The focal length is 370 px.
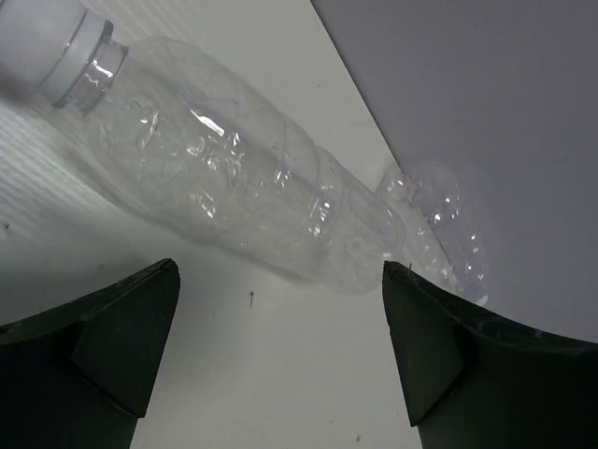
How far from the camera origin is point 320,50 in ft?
0.79

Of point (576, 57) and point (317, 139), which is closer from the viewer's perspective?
point (576, 57)

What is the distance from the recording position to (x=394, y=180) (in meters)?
0.31

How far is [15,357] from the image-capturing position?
0.06 m

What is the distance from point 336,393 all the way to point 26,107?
0.28m

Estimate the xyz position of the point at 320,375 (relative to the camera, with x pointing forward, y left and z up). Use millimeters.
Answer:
(281, -22, -113)

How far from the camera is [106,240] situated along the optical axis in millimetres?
160

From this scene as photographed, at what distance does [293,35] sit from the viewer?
0.22 m

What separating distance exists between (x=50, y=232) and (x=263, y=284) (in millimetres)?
120

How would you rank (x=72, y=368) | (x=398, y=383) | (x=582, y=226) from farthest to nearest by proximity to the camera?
1. (x=398, y=383)
2. (x=582, y=226)
3. (x=72, y=368)

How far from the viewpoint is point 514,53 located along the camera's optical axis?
19.7cm

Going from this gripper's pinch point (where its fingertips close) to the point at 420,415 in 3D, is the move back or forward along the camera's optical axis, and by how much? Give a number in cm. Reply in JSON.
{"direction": "back", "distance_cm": 4.5}

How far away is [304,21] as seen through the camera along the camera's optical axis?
22.9cm

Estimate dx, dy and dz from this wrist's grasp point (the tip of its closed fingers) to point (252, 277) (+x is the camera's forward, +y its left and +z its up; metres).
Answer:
(0.072, 0.018, -0.013)

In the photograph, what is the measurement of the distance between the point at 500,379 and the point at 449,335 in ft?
0.07

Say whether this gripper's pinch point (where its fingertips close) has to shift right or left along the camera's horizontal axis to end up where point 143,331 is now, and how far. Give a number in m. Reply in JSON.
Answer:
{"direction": "left", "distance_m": 0.041}

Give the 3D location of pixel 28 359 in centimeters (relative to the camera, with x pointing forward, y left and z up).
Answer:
(6.5, 4.8, -2.4)

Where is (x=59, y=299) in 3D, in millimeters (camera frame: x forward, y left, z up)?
(149, 96, -29)

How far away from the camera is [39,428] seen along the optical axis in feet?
0.24

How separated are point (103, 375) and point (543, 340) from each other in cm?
9.9

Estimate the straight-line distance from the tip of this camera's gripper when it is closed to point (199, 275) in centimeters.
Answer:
6.4

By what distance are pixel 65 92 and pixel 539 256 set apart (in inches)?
15.07

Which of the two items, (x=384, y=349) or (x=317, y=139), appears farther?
(x=384, y=349)

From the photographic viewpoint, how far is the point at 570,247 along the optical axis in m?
0.31

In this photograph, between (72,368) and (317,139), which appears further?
(317,139)

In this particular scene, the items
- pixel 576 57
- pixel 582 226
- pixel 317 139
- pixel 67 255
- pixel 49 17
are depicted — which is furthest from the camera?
pixel 582 226
